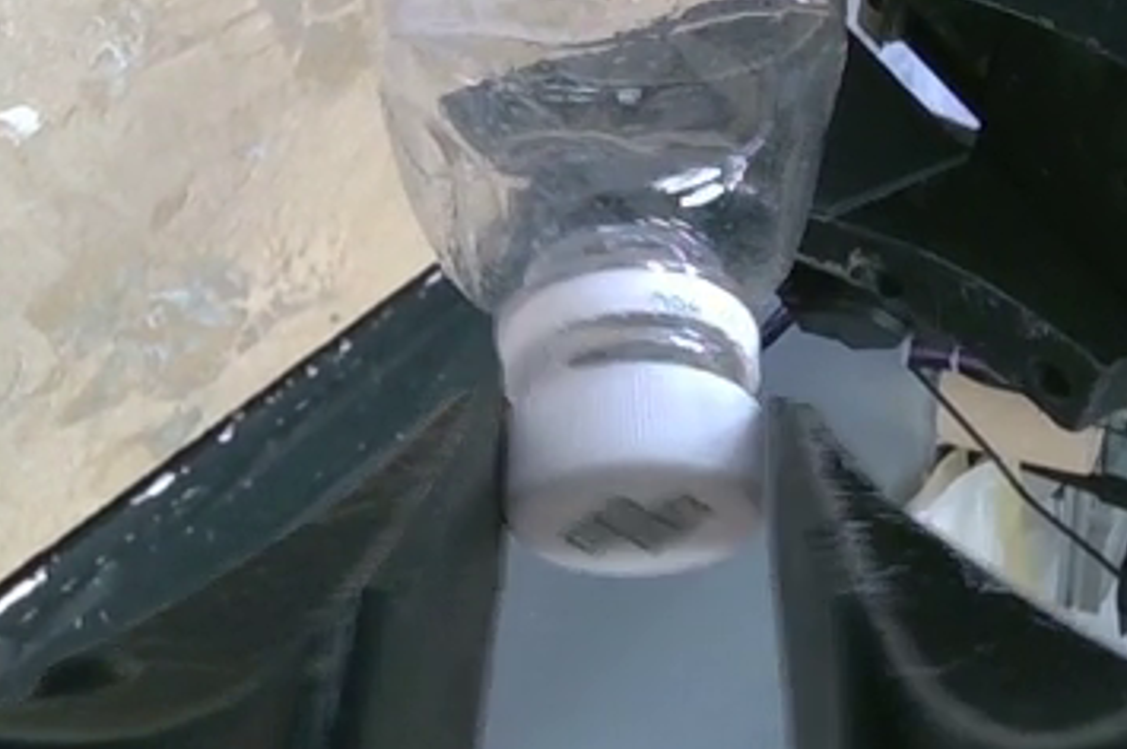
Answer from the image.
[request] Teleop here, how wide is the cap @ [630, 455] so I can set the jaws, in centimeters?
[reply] 2.7cm
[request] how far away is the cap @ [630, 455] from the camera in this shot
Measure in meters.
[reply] 0.129m
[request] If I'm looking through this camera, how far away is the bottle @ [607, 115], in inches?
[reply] 6.2in
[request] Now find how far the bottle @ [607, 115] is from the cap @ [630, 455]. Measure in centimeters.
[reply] 4.8cm
